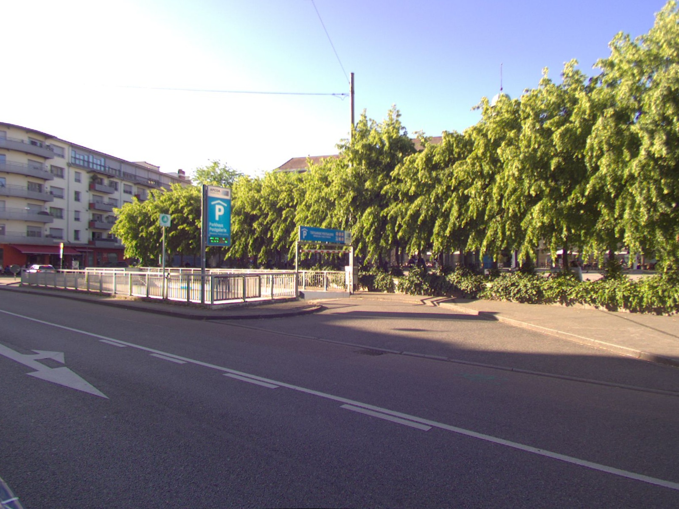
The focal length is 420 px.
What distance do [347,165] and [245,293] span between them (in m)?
11.1

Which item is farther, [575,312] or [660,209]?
[575,312]

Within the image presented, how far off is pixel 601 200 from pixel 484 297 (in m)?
4.90

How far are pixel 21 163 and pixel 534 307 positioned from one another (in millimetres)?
61110

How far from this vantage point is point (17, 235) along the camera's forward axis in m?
50.7

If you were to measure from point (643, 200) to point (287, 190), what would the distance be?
19.2 metres

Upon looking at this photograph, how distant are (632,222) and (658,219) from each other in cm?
55

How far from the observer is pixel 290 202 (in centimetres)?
2655

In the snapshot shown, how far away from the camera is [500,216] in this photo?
15.1 m

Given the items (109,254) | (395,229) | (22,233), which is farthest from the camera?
(109,254)

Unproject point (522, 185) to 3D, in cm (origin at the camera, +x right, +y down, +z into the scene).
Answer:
(592, -219, 1421)

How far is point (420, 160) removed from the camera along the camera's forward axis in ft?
57.0

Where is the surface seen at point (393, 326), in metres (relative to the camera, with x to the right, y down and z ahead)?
(1.33, 1.75, 10.64)

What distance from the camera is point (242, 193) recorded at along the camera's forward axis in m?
30.4

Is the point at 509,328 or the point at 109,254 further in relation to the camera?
the point at 109,254

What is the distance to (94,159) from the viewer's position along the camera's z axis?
63.1m

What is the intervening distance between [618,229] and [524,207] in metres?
2.53

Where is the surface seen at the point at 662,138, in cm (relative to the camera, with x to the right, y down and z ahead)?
(745, -260, 1031)

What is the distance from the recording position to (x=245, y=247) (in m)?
29.7

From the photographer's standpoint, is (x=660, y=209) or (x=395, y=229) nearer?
(x=660, y=209)

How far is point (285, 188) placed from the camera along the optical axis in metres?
27.1

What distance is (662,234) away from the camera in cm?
1122

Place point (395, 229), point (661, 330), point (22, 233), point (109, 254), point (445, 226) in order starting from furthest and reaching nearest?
point (109, 254) → point (22, 233) → point (395, 229) → point (445, 226) → point (661, 330)
